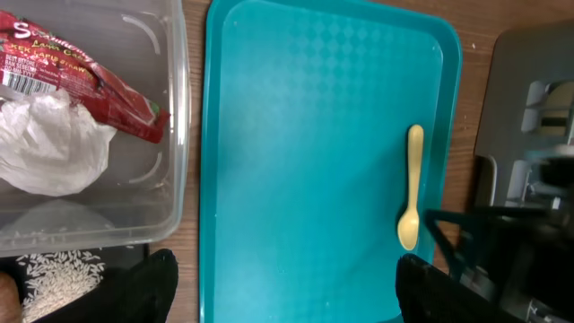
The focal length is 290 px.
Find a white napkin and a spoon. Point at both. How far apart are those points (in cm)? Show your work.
White napkin: at (55, 140), depth ≈ 21.5 cm
Spoon: at (407, 229), depth ≈ 37.7 cm
Difference across the image ≈ 34.5 cm
Depth difference = 37.7 - 21.5 = 16.2 cm
Straight-line distance = √(difference across the image² + depth difference²) = √(34.5² + 16.2²) = 38.1 cm
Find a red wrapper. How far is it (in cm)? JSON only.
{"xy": [47, 66], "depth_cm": 22.8}
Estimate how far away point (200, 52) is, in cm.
27.6
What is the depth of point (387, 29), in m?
0.334
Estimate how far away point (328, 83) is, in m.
0.322
